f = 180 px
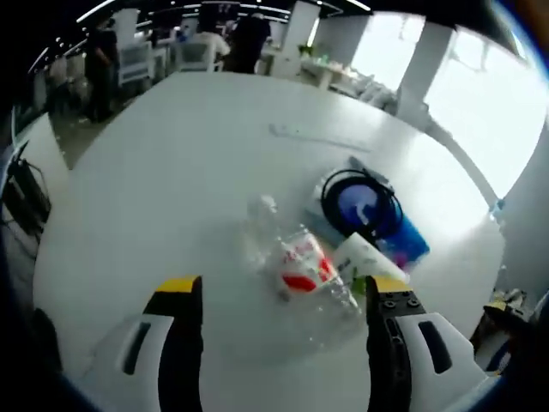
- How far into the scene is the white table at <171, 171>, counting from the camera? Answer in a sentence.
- That's 0.239 m.
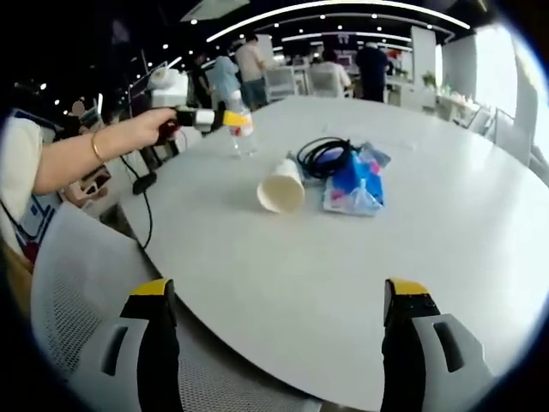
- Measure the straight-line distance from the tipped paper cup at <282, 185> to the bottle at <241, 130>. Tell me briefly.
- Looks like 0.224 m.
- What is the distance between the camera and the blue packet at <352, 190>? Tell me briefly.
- 0.258 m.
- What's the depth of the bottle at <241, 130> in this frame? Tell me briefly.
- Roughly 0.411 m from the viewpoint.
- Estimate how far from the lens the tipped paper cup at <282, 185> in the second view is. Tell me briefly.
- 0.274 m, roughly.
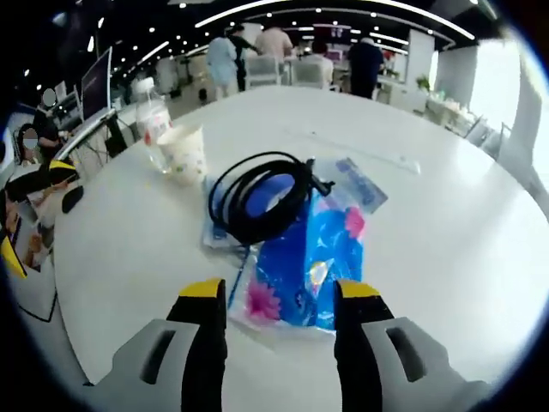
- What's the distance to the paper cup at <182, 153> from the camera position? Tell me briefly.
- Somewhere near 0.209 m.
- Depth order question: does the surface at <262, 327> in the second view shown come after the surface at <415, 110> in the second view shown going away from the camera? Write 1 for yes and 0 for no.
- 0
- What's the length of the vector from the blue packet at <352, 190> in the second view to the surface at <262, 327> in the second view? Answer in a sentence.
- The distance is about 0.222 m.
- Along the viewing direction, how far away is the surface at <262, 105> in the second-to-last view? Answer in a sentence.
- It's about 2.700 m away.
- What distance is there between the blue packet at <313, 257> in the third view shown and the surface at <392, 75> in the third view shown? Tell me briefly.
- 5.808 m
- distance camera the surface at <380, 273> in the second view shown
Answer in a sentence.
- The camera is 0.189 m from the surface at <380, 273> in the second view shown.
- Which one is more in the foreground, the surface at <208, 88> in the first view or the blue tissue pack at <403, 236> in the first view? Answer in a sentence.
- The closer one is the blue tissue pack at <403, 236> in the first view.
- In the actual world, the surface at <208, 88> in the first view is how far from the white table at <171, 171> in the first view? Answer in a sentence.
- I get 0.435 m.
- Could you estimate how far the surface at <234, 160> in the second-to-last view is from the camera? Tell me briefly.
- Close to 0.466 m.
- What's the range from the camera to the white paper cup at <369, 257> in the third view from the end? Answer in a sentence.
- I'd say 0.156 m.
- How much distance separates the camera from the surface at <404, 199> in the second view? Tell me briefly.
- Looks like 0.270 m.
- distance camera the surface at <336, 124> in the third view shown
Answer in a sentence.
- Its depth is about 0.405 m.
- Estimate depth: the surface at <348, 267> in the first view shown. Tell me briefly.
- Looks like 0.154 m.
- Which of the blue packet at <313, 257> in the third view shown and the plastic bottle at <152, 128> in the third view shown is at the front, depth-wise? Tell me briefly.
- Should be the blue packet.
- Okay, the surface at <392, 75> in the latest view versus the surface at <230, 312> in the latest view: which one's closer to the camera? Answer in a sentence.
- The surface at <230, 312> in the latest view is in front.
